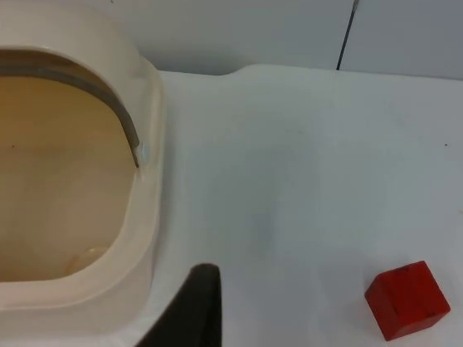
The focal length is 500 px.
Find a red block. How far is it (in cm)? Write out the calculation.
Pixel: (406, 298)
Edge pixels: (373, 315), (437, 284)
Span in the image = √((437 − 373)² + (315 − 284)²) = 71 px
Actual span ≈ 6.9 cm
Depth = focal length × actual span / span in the image = 500 × 6.9 / 71 = 48.6 cm
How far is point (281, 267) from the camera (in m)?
0.52
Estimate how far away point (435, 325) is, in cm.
49.1
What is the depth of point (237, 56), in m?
0.69
